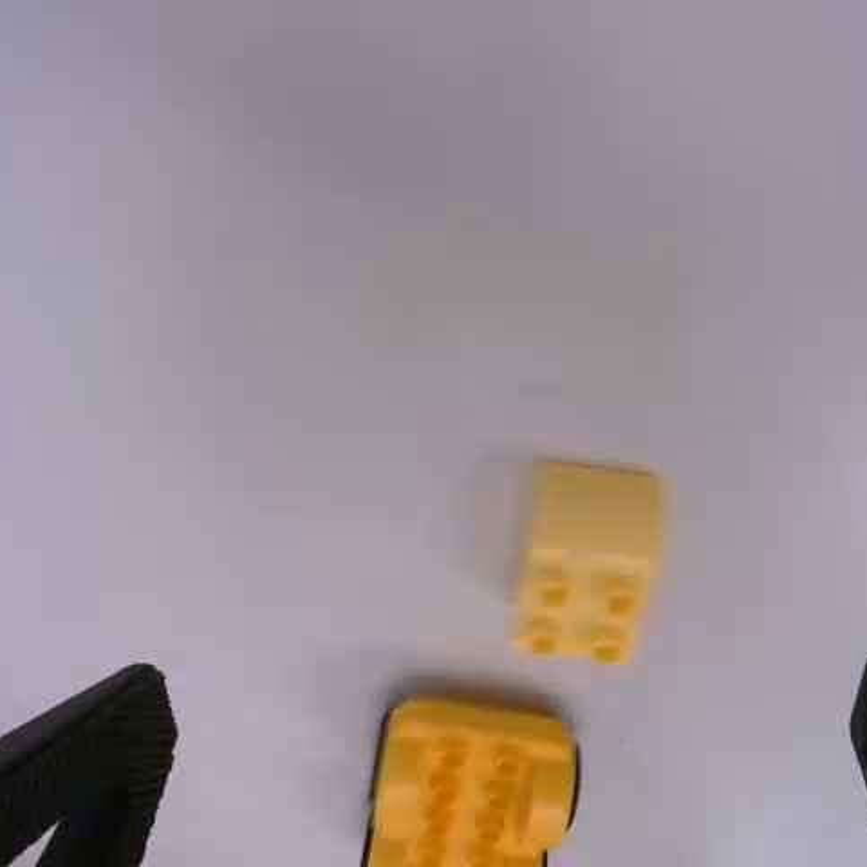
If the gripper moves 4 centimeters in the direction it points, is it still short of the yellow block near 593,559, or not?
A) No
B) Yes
B) Yes
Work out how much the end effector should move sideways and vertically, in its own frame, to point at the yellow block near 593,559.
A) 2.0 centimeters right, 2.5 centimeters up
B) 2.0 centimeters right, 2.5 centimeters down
B) 2.0 centimeters right, 2.5 centimeters down
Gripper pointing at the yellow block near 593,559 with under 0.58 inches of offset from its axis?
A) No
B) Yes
A) No
